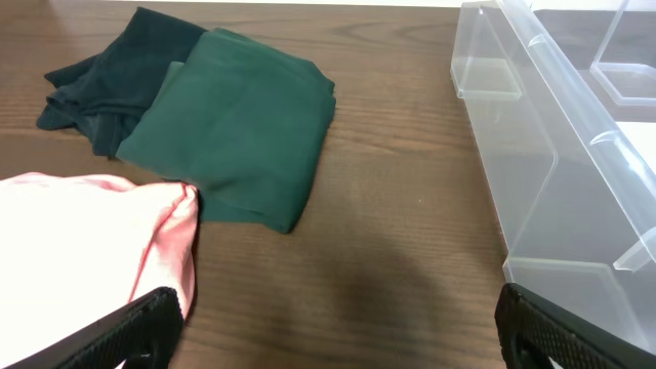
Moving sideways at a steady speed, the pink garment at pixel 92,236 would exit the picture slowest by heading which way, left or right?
right
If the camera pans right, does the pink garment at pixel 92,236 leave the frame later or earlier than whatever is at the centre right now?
earlier
